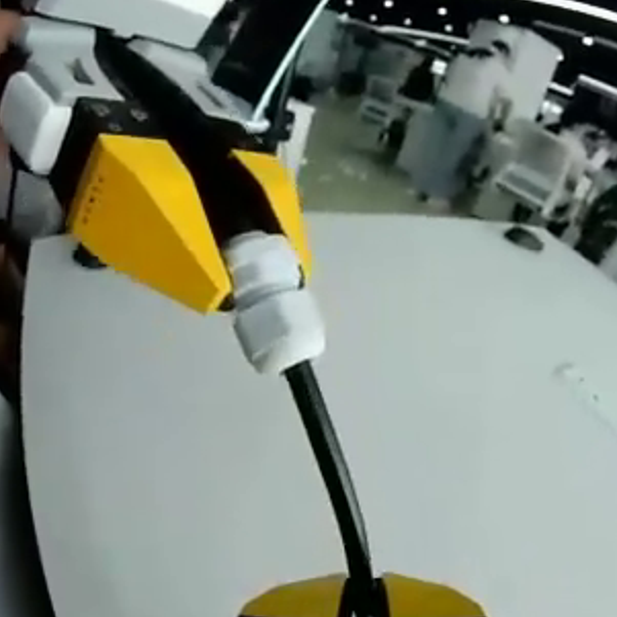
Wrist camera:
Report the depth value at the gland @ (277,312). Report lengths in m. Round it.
0.09
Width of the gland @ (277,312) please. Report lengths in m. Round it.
0.02
